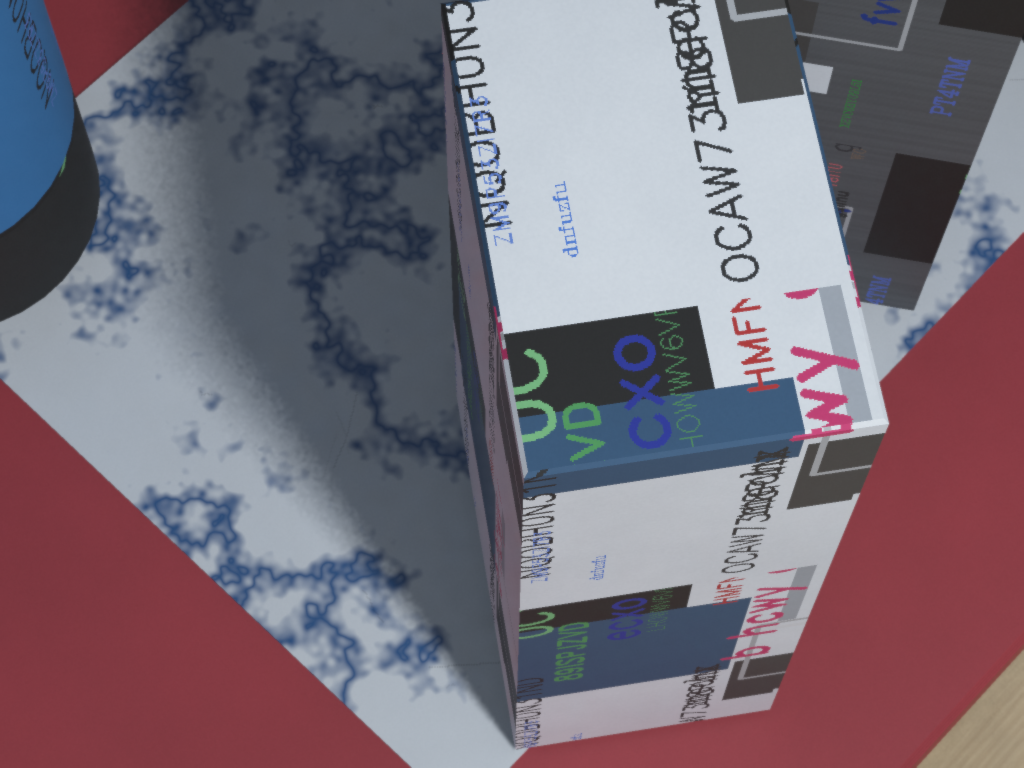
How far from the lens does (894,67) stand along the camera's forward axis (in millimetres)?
504

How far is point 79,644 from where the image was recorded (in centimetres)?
57.7

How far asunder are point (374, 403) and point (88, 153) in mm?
96

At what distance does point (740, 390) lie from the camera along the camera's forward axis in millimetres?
399

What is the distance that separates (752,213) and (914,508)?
0.199 metres

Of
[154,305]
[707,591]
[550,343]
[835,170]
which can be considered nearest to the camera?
[550,343]

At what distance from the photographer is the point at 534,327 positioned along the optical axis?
40.3cm

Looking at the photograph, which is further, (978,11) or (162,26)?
(162,26)

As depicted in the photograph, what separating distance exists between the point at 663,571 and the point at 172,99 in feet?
0.793

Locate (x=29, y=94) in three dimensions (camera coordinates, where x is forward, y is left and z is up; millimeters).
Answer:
(541, 109, 65)

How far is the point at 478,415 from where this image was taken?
0.508 meters

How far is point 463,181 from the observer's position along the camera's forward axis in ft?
1.438

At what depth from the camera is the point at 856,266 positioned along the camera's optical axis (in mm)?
593

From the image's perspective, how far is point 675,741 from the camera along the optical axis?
1.866 ft

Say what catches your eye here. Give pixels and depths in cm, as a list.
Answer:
- box (649,352): 40.1 cm

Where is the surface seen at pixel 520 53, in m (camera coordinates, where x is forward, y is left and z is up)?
(0.423, -0.002, 0.058)

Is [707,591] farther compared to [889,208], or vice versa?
[889,208]

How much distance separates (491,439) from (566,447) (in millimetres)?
78
